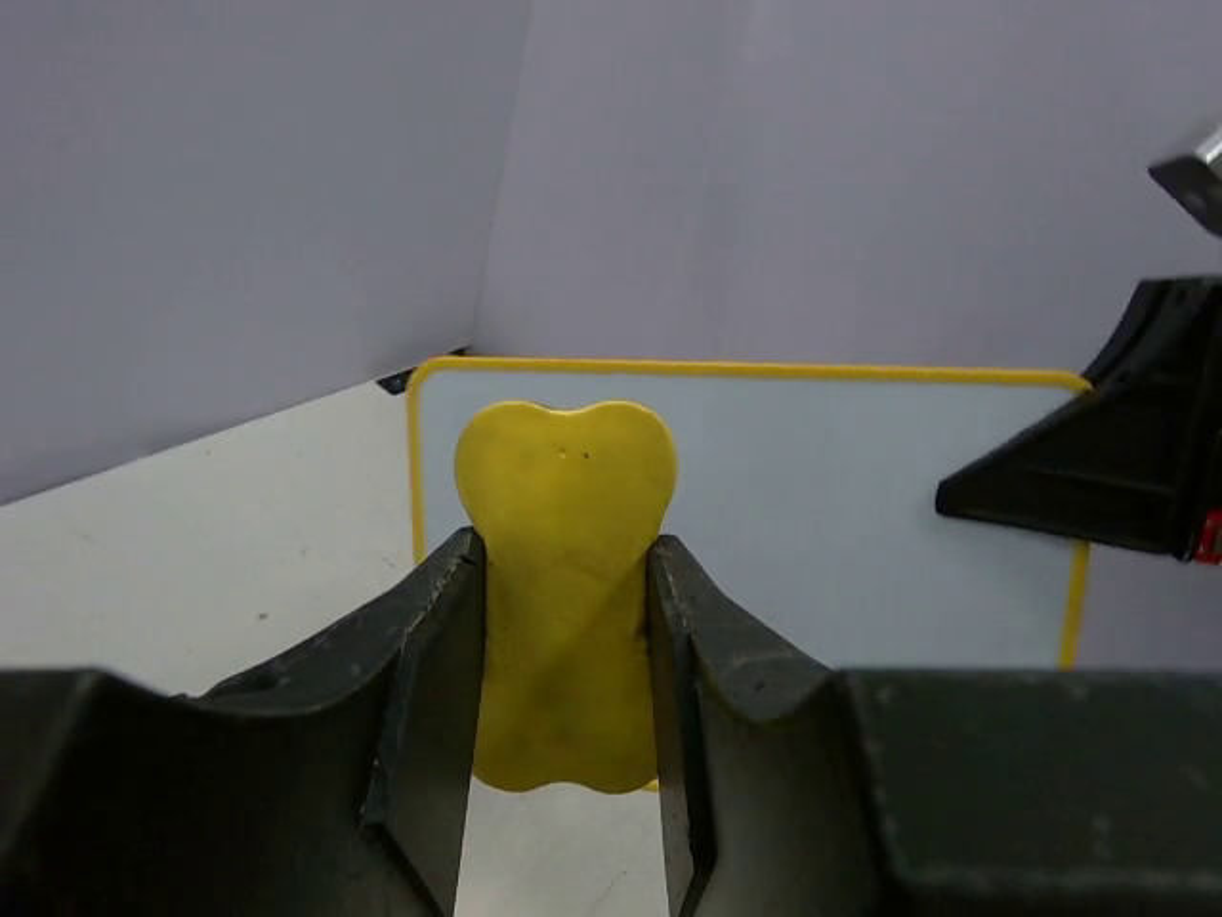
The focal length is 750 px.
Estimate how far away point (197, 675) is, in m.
0.533
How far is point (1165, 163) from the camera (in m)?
0.281
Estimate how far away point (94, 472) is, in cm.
65.7
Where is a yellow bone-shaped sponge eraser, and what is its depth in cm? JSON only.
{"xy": [566, 491], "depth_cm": 13.6}
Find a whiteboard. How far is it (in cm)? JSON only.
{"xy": [812, 467], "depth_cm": 31.5}
